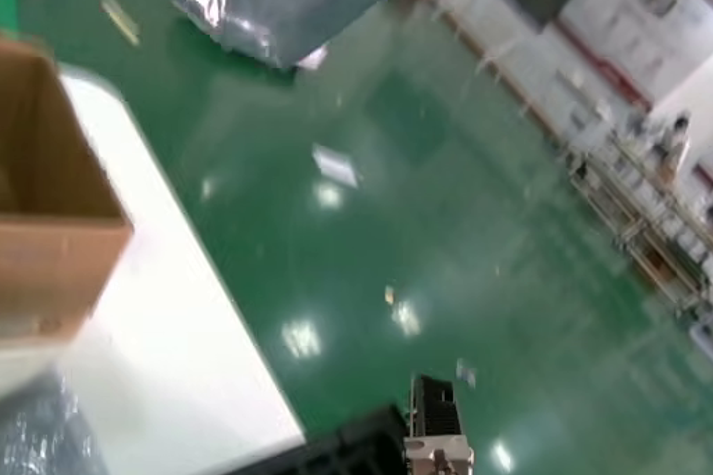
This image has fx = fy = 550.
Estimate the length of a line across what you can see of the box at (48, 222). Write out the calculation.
True size ≈ 27.4 cm
Edge pixels: (48, 60), (48, 339)
Size in the image = 339 − 60 = 279 px
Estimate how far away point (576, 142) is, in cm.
637.0
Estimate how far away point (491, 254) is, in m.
3.581
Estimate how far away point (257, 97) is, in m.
2.786
